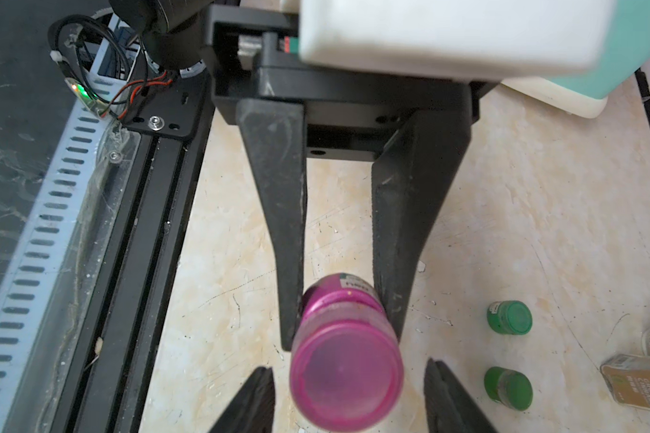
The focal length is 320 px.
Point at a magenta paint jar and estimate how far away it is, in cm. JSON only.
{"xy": [347, 363], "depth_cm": 9.4}
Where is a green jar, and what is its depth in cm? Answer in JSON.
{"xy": [509, 318], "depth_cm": 34.5}
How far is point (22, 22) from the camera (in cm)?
34.7
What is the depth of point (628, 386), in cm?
36.2
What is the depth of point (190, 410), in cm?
28.0
